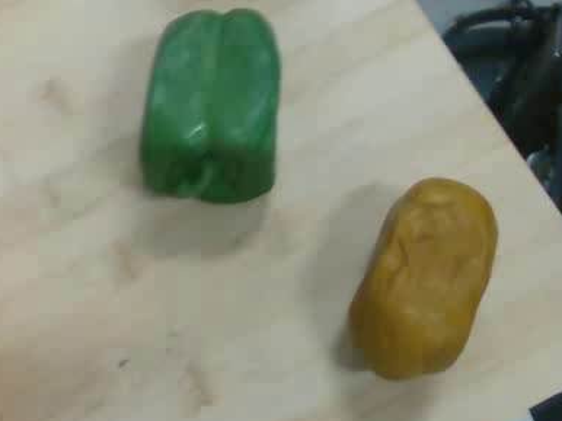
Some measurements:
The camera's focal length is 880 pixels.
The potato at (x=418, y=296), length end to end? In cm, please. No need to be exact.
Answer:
In the real world, the longest dimension of the potato at (x=418, y=296) is about 9cm.
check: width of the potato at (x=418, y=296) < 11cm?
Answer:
Yes.
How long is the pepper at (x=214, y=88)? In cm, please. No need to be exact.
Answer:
The longest measurement of the pepper at (x=214, y=88) is around 8cm.
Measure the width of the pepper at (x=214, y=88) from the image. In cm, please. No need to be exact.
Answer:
The pepper at (x=214, y=88) measures 6cm across.
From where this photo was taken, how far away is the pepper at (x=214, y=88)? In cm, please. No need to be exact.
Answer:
In camera coordinates, the pepper at (x=214, y=88) has a depth of 39cm.
